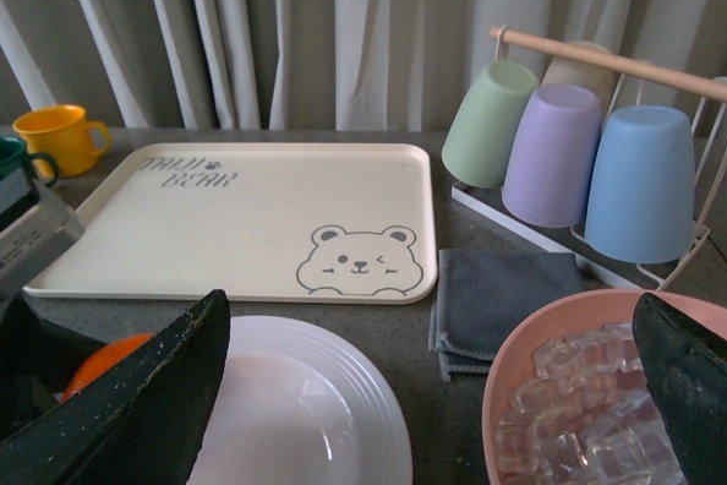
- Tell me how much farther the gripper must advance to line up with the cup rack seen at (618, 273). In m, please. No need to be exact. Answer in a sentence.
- Only counting the approach direction, the cup rack seen at (618, 273) is forward of the fingertip plane by 0.26 m.
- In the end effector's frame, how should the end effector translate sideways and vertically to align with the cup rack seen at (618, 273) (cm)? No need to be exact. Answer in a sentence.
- Aligning the claw with the cup rack seen at (618, 273) in the end effector's frame takes 19 cm to the right and 20 cm down.
